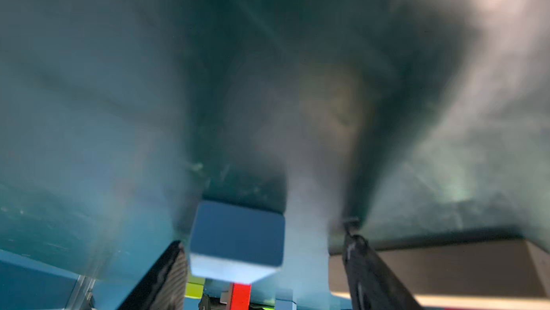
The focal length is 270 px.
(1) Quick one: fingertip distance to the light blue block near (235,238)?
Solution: roughly 0.9 in
